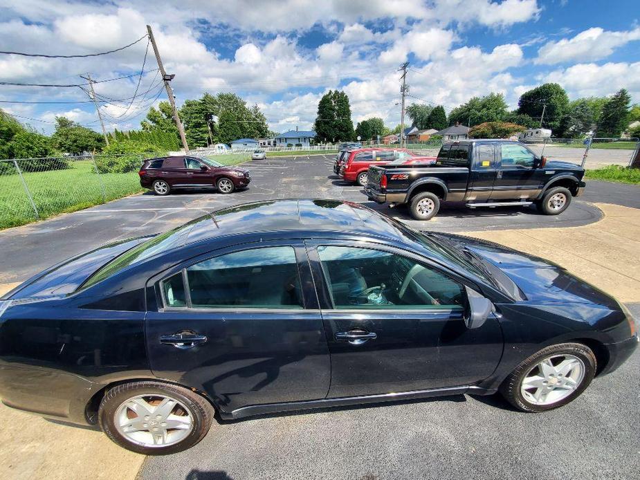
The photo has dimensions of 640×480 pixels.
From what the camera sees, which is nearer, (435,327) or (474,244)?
(435,327)

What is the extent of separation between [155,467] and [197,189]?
12.7 meters

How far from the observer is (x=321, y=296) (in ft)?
5.67

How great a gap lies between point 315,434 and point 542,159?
8091mm

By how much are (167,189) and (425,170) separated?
423 inches

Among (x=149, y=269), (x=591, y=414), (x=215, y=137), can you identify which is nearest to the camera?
(x=149, y=269)

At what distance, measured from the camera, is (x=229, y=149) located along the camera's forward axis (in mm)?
55312

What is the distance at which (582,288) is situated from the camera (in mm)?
2156

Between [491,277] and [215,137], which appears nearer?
[491,277]

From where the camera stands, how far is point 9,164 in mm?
8125

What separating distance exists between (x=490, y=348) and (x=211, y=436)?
6.56 feet

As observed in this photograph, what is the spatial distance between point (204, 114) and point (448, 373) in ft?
255

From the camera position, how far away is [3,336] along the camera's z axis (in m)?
1.62

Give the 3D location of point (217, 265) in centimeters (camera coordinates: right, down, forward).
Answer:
(-63, 16, 173)

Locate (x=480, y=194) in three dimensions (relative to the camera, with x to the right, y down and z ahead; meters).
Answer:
(4.04, -1.14, 7.05)

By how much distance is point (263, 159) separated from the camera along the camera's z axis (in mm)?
38781

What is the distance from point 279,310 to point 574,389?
2265 mm

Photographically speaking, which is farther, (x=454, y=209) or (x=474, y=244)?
(x=454, y=209)

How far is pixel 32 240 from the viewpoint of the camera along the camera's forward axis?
641 cm

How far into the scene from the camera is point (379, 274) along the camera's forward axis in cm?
207

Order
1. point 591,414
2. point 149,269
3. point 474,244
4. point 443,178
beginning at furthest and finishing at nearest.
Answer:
point 443,178 > point 474,244 > point 591,414 > point 149,269

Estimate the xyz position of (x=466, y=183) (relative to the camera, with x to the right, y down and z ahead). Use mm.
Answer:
(3653, -1404, 6984)

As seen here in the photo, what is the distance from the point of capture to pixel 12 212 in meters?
7.80
